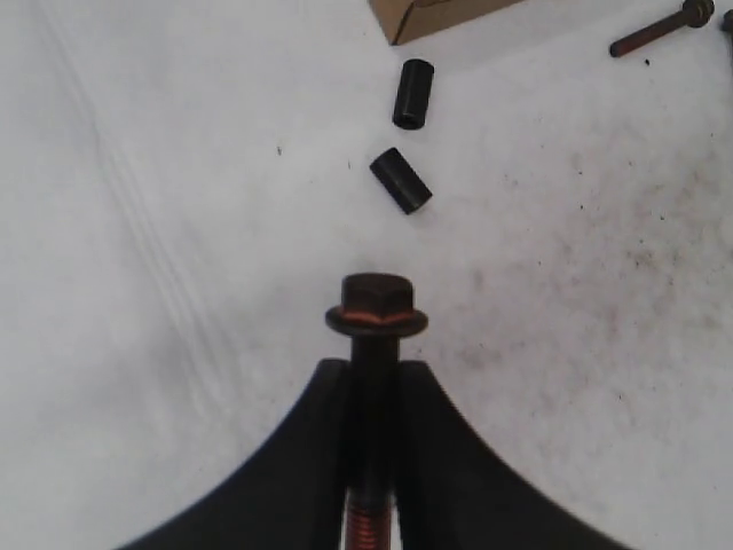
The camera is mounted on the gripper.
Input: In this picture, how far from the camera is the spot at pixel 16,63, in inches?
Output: 11.1
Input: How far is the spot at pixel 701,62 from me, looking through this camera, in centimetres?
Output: 36.7
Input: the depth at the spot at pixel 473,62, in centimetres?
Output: 33.4
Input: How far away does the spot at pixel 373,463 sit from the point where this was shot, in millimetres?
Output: 113
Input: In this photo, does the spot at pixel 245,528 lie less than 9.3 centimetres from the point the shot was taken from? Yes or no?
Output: Yes
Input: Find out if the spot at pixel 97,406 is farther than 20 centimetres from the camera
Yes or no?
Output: Yes
